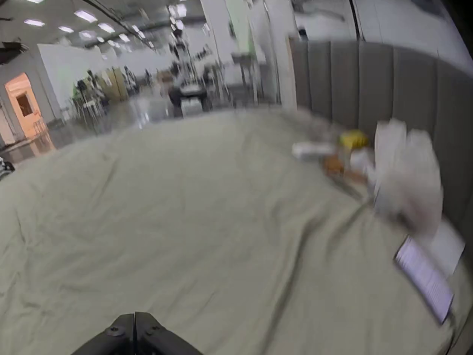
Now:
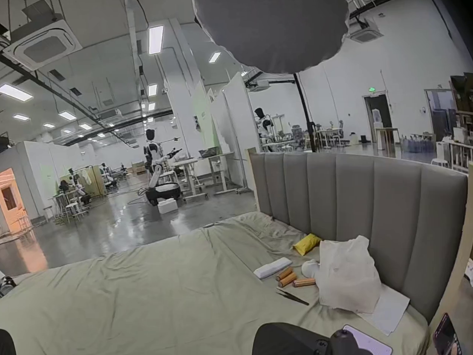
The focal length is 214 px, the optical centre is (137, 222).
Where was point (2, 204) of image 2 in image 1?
[16, 111]
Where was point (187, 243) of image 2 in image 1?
[209, 121]
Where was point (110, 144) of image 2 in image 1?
[135, 50]
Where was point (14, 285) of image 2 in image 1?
[13, 170]
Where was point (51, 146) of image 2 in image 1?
[68, 48]
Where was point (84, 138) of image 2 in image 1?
[106, 41]
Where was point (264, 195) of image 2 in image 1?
[304, 87]
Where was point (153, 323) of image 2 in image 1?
[157, 187]
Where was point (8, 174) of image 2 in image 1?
[22, 80]
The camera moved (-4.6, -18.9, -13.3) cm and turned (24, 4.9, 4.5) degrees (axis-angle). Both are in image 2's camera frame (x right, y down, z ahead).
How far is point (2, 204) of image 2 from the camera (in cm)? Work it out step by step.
Match in image 1: (16, 111)
Lens distortion: too large to triangulate
Depth ≈ 675.5 cm
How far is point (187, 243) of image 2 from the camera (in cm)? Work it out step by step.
Match in image 1: (209, 121)
Lens distortion: too large to triangulate
Depth ≈ 110.2 cm
